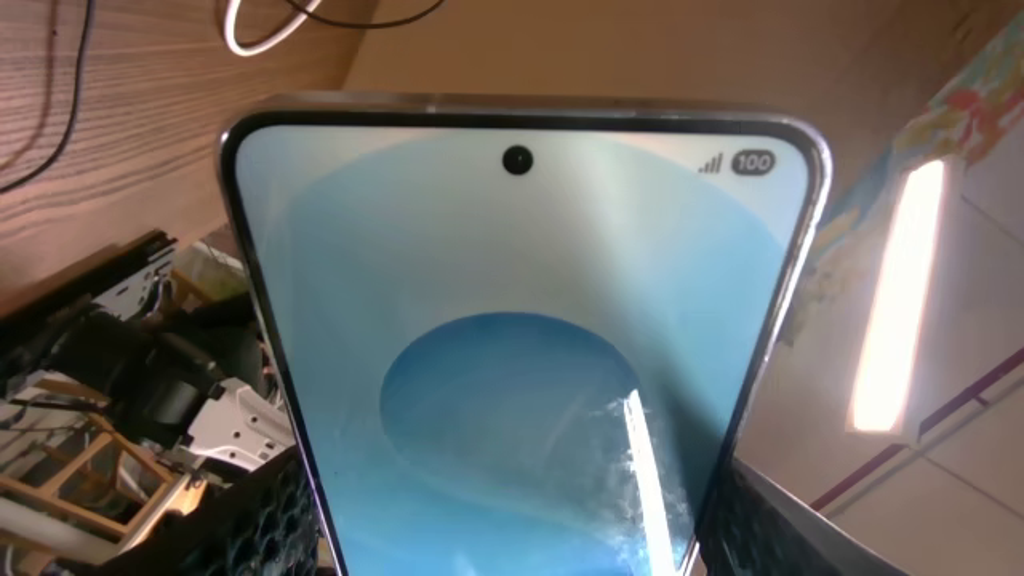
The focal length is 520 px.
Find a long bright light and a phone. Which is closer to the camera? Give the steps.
Long bright light: pixel (887, 352), depth ≈ 199.4 cm
Phone: pixel (524, 256), depth ≈ 7.0 cm
Comparison: 7.0 < 199.4
Closer: phone
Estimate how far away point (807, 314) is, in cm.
263.7
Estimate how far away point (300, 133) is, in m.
0.063
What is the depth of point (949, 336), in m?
2.215
